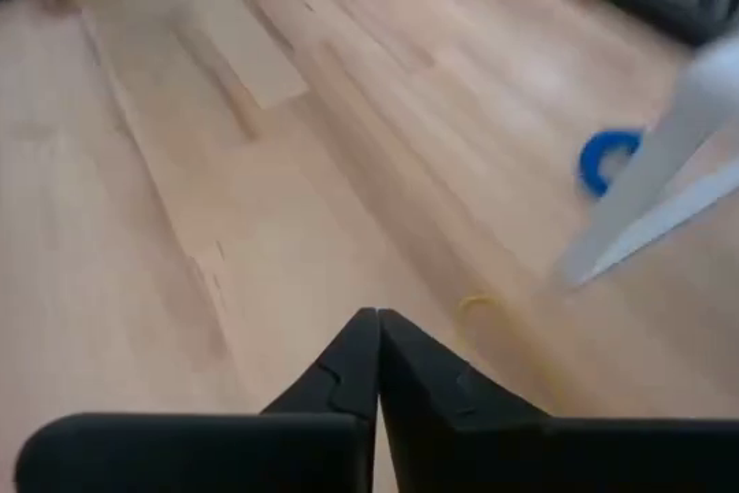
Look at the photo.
Determine whether the gripper is lined up with the white stand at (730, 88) to a tolerance of 5 centimeters.

no

How far ahead of the fingertips is the white stand, measured along the gripper's pointing direction, in centimetres?

3.5

